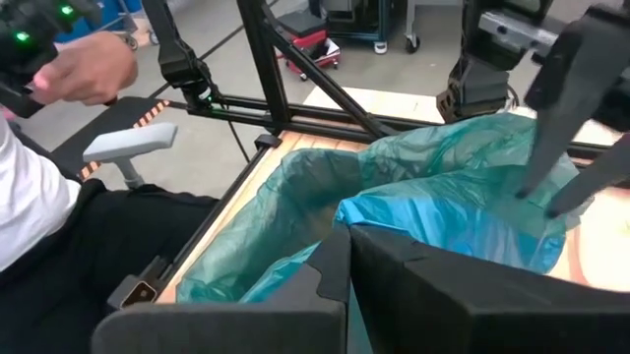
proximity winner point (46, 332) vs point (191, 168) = Point (46, 332).
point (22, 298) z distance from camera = 54.2 centimetres.
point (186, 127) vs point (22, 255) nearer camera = Point (22, 255).
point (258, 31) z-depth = 55.4 centimetres.
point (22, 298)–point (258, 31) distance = 61.5 centimetres.
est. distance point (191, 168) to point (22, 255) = 138.8 centimetres.
